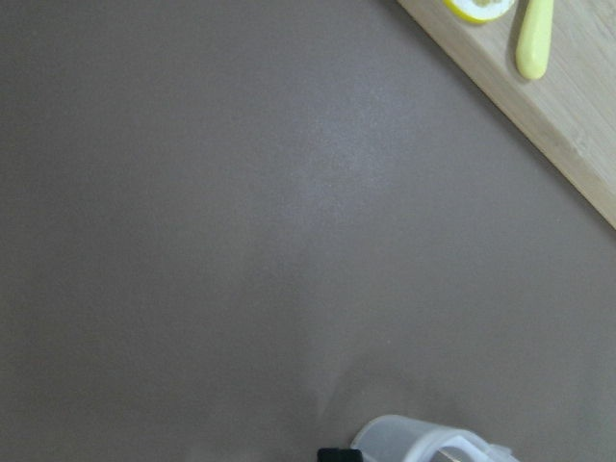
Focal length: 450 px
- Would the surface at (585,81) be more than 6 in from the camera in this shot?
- yes
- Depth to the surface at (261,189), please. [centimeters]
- That's 17.1 cm.
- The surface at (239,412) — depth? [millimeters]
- Somewhere near 156 mm.
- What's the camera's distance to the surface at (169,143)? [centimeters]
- About 15.6 cm.
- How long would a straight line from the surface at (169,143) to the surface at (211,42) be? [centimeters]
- 4.4 cm
